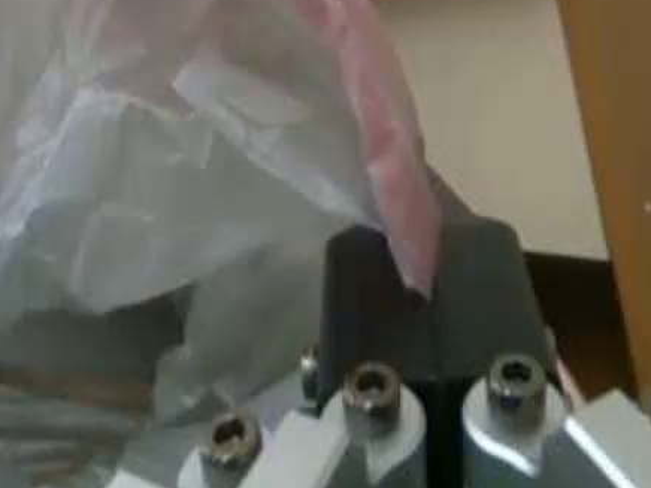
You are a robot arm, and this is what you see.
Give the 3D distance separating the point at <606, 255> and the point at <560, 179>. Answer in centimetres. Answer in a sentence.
The point at <606, 255> and the point at <560, 179> are 4.5 cm apart.
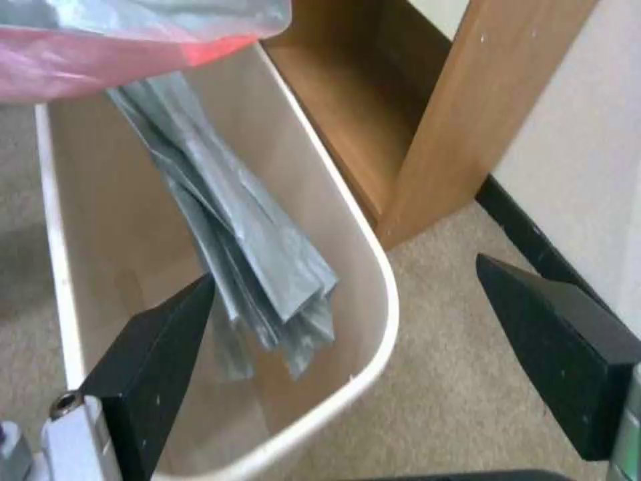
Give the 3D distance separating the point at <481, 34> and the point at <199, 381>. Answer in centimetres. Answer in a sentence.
The point at <481, 34> and the point at <199, 381> are 44.5 cm apart.
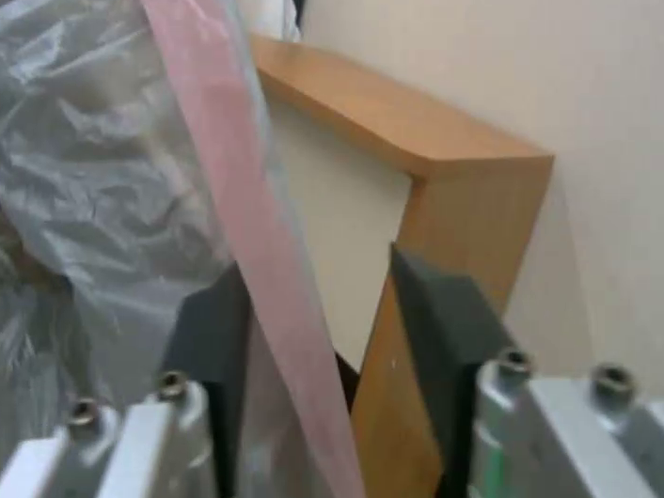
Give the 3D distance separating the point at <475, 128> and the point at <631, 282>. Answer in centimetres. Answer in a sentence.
The point at <475, 128> and the point at <631, 282> are 22.7 cm apart.
